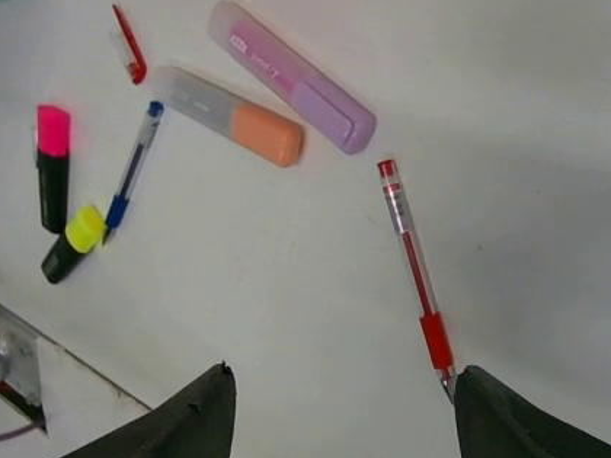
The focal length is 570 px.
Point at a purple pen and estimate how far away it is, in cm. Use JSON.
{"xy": [330, 109], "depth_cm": 29.1}
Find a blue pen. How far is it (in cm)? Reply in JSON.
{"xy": [156, 109], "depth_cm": 37.6}
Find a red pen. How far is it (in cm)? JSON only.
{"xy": [429, 320], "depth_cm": 30.5}
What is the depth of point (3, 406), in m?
0.66
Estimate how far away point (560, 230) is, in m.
0.26
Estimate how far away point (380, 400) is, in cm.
34.7
